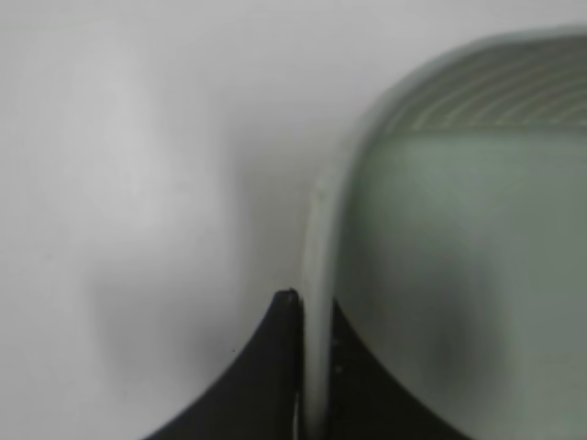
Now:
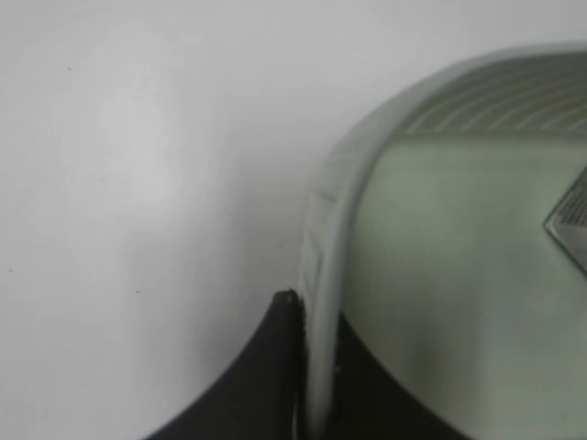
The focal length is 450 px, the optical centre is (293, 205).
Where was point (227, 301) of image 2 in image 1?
hidden
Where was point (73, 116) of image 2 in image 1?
[21, 171]
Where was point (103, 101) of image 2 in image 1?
[59, 144]
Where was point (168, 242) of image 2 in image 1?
[172, 326]
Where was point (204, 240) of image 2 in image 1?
[221, 318]
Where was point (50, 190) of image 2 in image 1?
[3, 275]
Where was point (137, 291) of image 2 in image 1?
[137, 396]
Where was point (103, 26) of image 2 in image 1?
[47, 36]
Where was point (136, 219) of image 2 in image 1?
[125, 301]
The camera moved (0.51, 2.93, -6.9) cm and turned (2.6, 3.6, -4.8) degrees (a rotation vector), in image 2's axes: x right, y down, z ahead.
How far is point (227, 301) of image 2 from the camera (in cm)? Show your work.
In image 1: hidden, so can't triangulate
Estimated depth ≈ 24.4 cm
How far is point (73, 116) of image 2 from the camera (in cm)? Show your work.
In image 1: (21, 171)
Lens distortion: small
With the camera's turn undone = (21, 171) rotated by (-2.6, -3.6, 4.8) degrees = (-15, 166)
Disparity in x = -15 - 73 = -88 px
Pixels from centre = -15 - 293 = -308 px
Depth = (focal length · move right - pixels from centre · move ahead) / disparity = (450 · 0.51 - (-308) · (-6.9)) / (-88) = (229.5 - 2125.2) / (-88) = -1895.7 / (-88) = 21.5 cm
